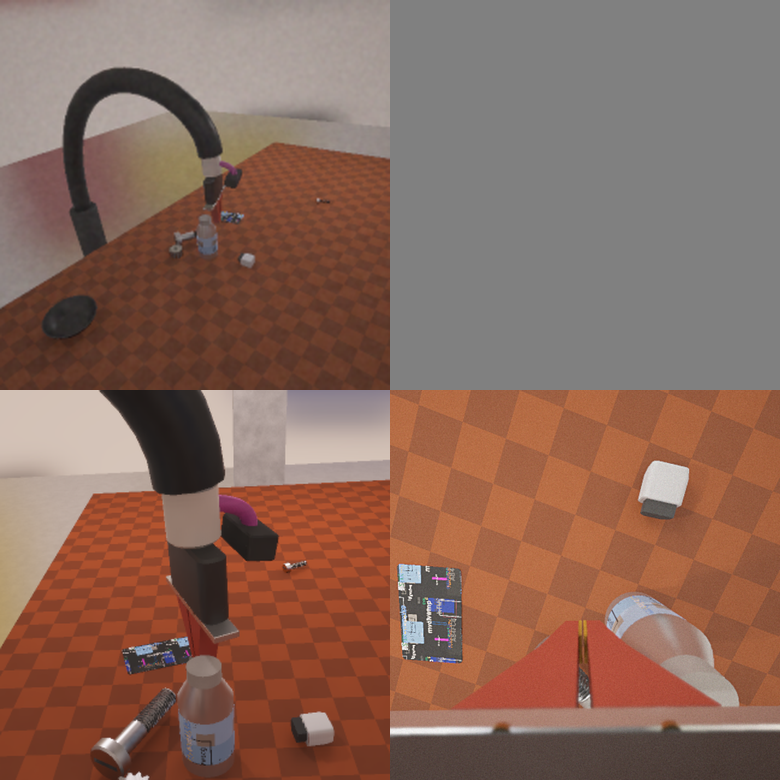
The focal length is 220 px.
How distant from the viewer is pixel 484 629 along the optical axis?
18.8cm

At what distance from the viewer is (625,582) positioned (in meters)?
0.183

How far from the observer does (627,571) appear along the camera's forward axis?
7.16 inches

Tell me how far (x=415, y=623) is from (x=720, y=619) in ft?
0.865

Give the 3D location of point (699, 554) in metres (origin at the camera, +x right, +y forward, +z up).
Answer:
(0.093, 0.181, 0.025)

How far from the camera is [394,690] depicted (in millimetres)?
196

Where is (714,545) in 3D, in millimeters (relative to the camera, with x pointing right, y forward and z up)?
(104, 180, 32)

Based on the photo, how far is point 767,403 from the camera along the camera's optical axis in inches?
6.45

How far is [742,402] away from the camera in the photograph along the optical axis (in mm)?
163

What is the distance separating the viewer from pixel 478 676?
195 millimetres

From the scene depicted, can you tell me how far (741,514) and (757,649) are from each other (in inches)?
4.58

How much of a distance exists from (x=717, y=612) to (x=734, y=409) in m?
0.154

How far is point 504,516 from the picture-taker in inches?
6.80

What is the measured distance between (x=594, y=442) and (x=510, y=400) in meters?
0.069

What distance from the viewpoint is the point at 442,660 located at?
191 mm

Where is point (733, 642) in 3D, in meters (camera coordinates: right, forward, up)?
(0.129, 0.194, -0.050)

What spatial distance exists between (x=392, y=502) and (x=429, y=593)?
78mm
